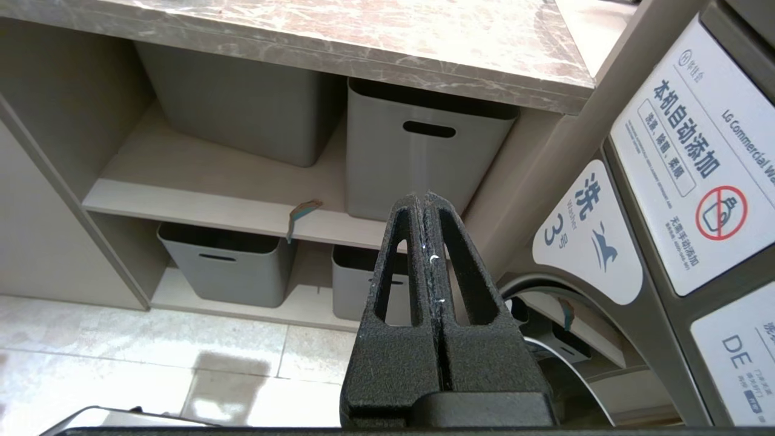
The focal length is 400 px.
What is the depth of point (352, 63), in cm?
41.1
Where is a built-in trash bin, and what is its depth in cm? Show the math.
Pixel: (426, 135)
Edge pixels: (347, 146), (486, 168)
Span in pixels = sqrt((486 - 347)**2 + (168 - 146)**2) = 141 px
True span ~ 23.0 cm
Distance from the camera = focal length * true span / span in pixels = 400 * 23.0 / 141 = 65.2 cm
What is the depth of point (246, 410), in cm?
95.1
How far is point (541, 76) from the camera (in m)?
0.415
